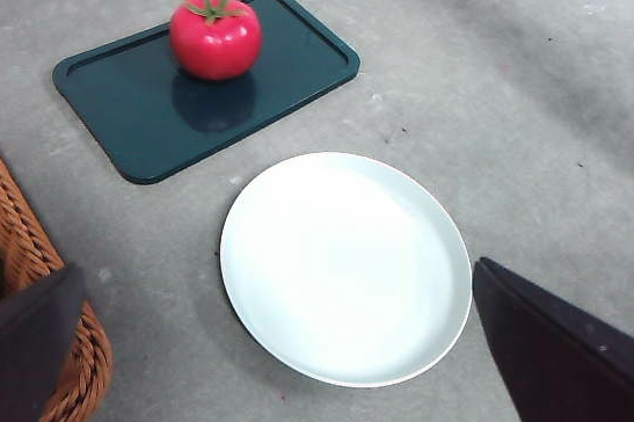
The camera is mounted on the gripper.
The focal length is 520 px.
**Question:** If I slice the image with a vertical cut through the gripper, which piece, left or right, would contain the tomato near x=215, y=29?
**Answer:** left

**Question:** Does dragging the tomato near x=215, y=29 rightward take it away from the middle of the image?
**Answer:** no

